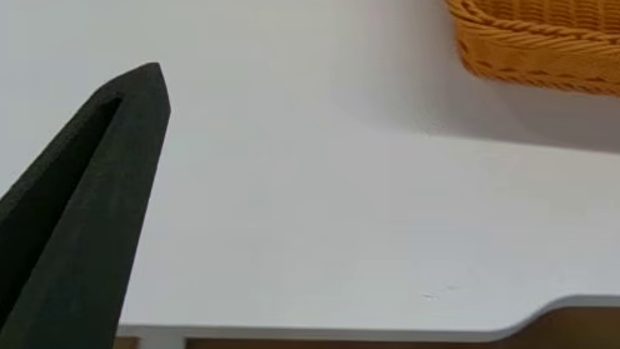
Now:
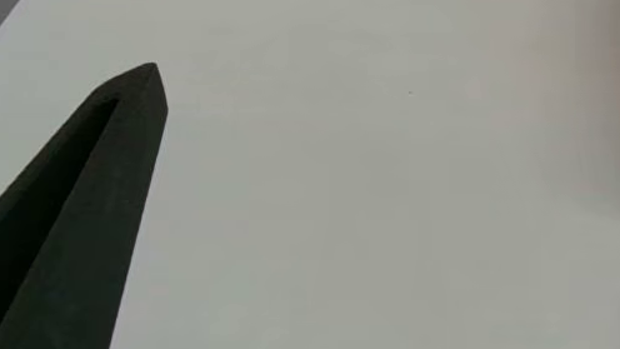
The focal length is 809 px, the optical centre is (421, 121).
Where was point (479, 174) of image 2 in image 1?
[294, 99]
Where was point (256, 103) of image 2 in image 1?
[133, 45]
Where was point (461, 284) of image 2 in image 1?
[279, 178]
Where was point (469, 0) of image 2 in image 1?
out of view
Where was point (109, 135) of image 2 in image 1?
on the gripper
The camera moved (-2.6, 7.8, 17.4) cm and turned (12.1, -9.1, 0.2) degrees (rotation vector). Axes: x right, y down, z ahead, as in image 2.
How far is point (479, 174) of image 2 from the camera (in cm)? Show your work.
Match in image 1: (294, 99)
Lens distortion: small
With the camera's turn undone = (294, 99) rotated by (-12.1, 9.1, -0.2) degrees = (423, 271)
Disparity in y = 271 - 174 = 97 px
Pixels from centre = 271 - 121 = 150 px
Depth = (focal length · move down - pixels from centre · move ahead) / disparity = (809 · 7.8 - 150 · 17.4) / 97 = (6310.2 - 2610) / 97 = 3700.2 / 97 = 38.1 cm
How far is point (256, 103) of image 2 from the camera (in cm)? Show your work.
Match in image 1: (133, 45)
Lens distortion: small
With the camera's turn undone = (133, 45) rotated by (-12.1, 9.1, -0.2) degrees = (271, 217)
Disparity in y = 217 - 103 = 114 px
Pixels from centre = 217 - 121 = 96 px
Depth = (focal length · move down - pixels from centre · move ahead) / disparity = (809 · 7.8 - 96 · 17.4) / 114 = (6310.2 - 1670.4) / 114 = 4639.8 / 114 = 40.7 cm
